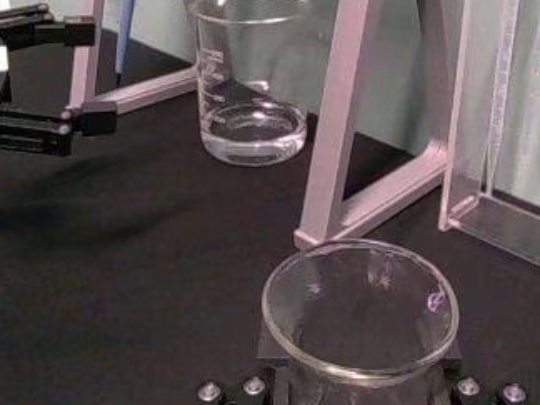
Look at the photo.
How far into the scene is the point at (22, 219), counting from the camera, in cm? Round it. about 45 centimetres
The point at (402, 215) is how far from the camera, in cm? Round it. about 45 centimetres
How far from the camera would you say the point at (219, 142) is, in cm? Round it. about 52 centimetres
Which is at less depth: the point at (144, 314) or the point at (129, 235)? the point at (144, 314)
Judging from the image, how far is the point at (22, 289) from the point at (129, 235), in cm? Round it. about 7 centimetres
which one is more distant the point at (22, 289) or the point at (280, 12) the point at (280, 12)
